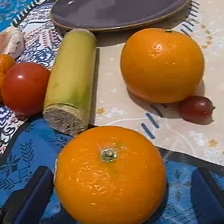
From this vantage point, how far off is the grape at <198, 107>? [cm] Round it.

15 centimetres.

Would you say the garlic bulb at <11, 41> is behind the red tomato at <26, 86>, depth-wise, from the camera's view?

Yes.

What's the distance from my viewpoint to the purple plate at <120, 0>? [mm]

276 millimetres.

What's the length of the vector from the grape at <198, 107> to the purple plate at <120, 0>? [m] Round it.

0.21 metres.

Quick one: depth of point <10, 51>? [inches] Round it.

10 inches.

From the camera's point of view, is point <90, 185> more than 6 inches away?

No.

